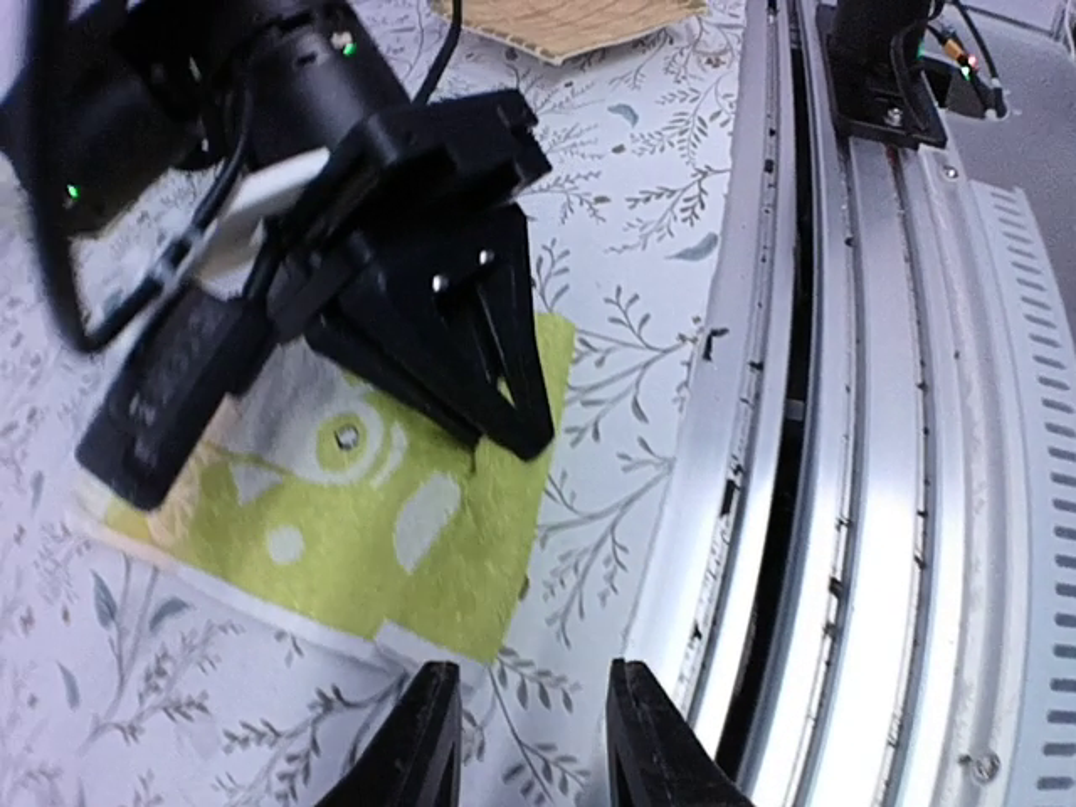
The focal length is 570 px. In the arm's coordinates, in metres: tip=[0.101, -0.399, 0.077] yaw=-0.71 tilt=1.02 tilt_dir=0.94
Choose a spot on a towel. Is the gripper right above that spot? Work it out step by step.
Towel: pixel (323, 508)
Spot straight below the gripper: (566, 701)
Gap right in the picture ≈ -0.083 m
Gap up in the picture ≈ 0.062 m
Picture right, in the arm's axes = (cos(yaw), sin(yaw)) = (cos(-0.71), sin(-0.71)) = (0.758, -0.652)
Picture up, in the arm's axes = (-sin(yaw), cos(yaw)) = (0.652, 0.758)
Move = gap right · picture right + gap up · picture up = -0.083 · (0.758, -0.652) + 0.062 · (0.652, 0.758) = (-0.022, 0.101) m
New position = tip + move = (0.101, -0.399) + (-0.022, 0.101) = (0.079, -0.298) m
Length of the move = √((-0.022)² + 0.101²) = 0.103 m
Lined up (within 0.02 m)? 0.103 ≥ 0.02, so no
